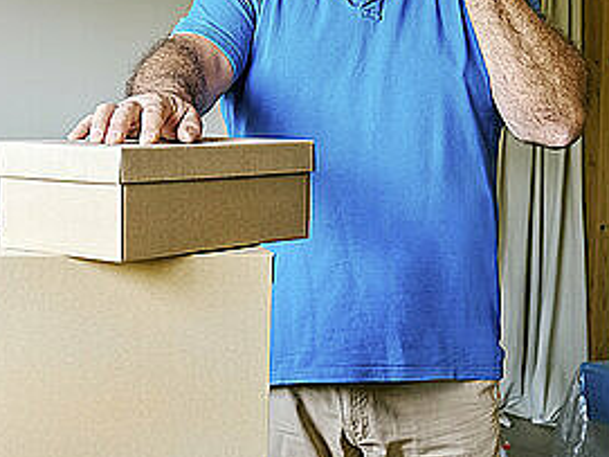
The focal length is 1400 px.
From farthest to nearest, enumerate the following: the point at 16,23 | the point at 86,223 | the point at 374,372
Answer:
the point at 16,23 → the point at 374,372 → the point at 86,223

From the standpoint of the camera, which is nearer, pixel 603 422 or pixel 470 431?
pixel 470 431

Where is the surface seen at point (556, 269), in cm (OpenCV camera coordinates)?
(97, 16, 543)

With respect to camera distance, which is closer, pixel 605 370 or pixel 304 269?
pixel 304 269

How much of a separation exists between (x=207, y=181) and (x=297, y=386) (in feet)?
1.84

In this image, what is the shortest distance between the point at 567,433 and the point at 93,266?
11.7ft

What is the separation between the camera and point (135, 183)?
127 centimetres

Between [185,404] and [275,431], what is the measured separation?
20.4 inches

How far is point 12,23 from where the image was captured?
4.21 meters

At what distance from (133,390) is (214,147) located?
25cm

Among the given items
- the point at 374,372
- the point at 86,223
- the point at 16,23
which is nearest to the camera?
the point at 86,223

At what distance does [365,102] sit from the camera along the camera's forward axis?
5.94ft

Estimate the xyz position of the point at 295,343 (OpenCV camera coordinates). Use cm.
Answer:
(-1, 15, 183)

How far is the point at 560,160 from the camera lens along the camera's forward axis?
17.8ft

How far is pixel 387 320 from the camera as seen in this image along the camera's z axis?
1803 mm

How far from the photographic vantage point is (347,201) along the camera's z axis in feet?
5.96

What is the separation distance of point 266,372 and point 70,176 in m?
0.29

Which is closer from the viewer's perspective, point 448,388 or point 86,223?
point 86,223

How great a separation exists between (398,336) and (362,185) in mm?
199

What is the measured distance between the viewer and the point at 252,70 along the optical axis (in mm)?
1859

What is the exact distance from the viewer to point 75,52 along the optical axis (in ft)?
14.2

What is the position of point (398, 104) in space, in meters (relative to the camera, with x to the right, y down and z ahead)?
(0.12, -0.16, 1.81)

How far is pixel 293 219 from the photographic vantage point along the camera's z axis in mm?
1496
